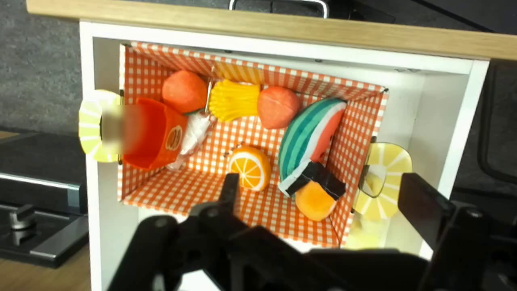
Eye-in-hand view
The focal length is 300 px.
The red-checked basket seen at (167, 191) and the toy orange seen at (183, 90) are 127 mm apart.
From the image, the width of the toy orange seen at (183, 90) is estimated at 53 mm.
